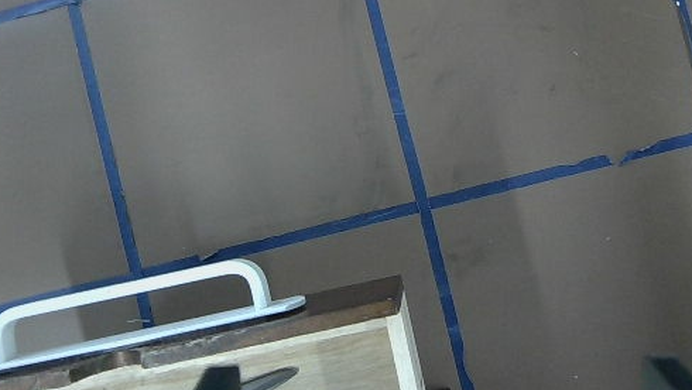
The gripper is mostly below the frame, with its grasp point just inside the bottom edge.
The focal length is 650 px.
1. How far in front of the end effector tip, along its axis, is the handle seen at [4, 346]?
Roughly 24.1 cm ahead of the tips.
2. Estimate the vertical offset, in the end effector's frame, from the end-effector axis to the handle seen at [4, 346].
The gripper should go 9.7 cm down.
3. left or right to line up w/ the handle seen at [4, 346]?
Left!
